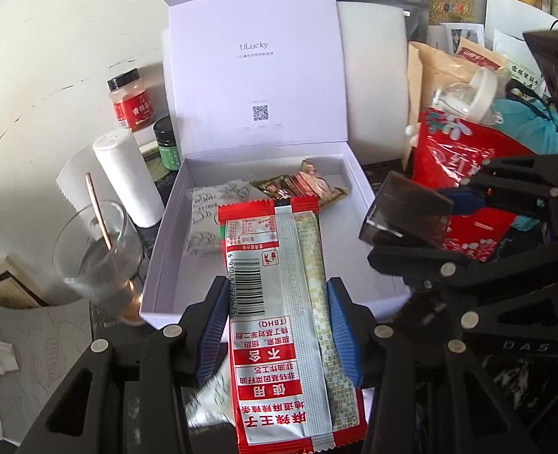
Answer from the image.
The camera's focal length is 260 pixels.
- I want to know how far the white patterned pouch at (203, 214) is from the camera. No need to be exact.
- It's 0.26m away.
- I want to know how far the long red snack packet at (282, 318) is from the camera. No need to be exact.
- It's 0.11m away.
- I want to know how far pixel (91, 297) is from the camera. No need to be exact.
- It's 0.17m away.
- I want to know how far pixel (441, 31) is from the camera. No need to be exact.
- It's 0.34m away.
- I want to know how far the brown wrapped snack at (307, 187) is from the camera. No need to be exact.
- It's 0.30m away.
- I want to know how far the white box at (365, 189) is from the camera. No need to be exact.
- It's 0.27m away.
